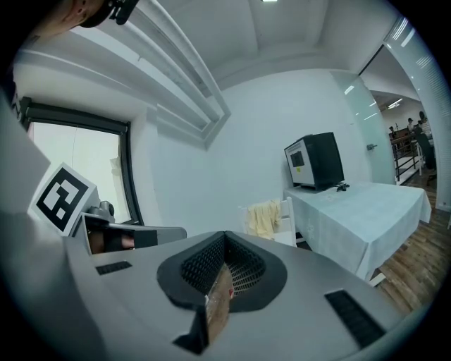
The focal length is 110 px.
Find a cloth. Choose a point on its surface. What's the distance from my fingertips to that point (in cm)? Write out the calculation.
Where the fingertips would meet: pixel (219, 229), depth ≈ 10.7 cm
Cloth: pixel (263, 216), depth ≈ 62.7 cm
Forward = object depth − fingertip depth = 62.7 − 10.7 = 52.0 cm
Right of the fingertips ≈ 24.6 cm
Down from the fingertips ≈ 17.5 cm
Total distance = √(forward² + right² + down²) = √(52.0² + 24.6² + 17.5²) = 60.1 cm
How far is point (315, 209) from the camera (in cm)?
52.6
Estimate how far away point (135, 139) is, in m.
0.66
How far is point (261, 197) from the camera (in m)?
1.39
